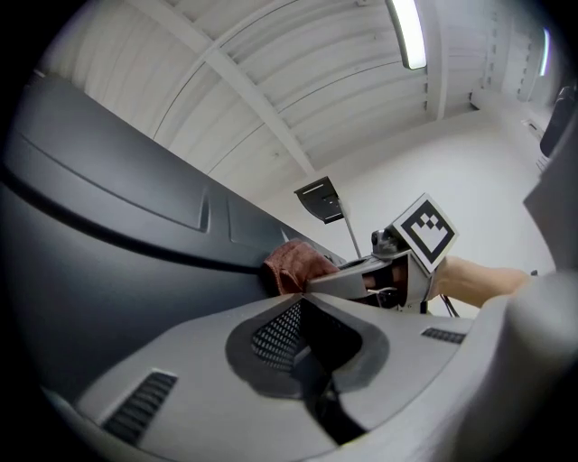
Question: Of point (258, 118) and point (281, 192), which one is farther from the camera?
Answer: point (281, 192)

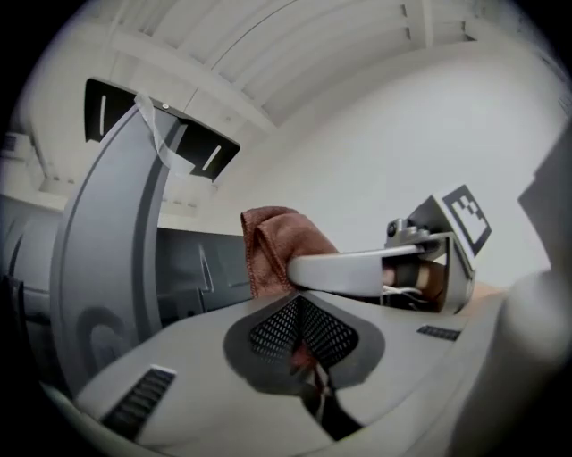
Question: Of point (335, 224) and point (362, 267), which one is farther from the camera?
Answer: point (335, 224)

